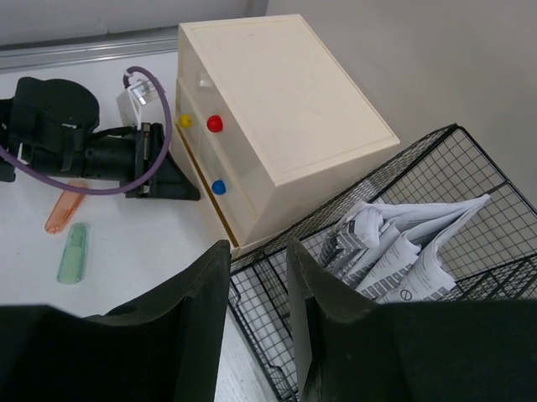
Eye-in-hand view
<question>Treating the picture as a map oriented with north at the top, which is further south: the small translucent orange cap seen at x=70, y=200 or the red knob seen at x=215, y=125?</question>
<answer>the small translucent orange cap</answer>
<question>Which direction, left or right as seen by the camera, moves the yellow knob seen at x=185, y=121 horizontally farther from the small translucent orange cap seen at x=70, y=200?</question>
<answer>right</answer>
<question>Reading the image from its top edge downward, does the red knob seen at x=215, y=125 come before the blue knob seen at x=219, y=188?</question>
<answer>yes</answer>
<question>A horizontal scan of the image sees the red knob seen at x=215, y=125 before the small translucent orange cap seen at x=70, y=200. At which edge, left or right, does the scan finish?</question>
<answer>left</answer>
